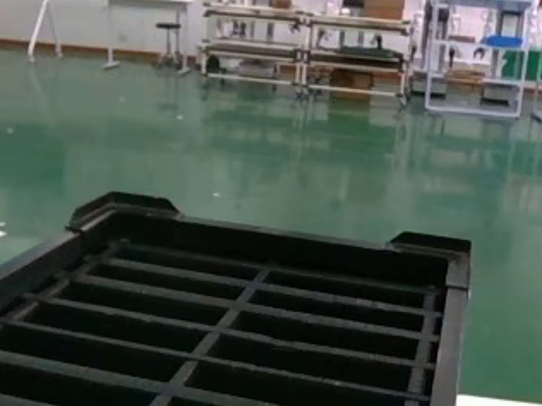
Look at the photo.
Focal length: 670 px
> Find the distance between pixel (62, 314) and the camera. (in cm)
Its depth is about 50.0 cm.
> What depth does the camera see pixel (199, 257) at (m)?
Close to 0.594 m.
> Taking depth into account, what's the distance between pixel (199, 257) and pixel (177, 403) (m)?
Somewhere around 0.209 m.
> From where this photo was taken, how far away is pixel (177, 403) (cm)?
Roughly 39.6 cm.
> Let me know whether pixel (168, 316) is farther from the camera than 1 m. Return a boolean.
False
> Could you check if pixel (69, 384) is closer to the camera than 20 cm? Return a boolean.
False
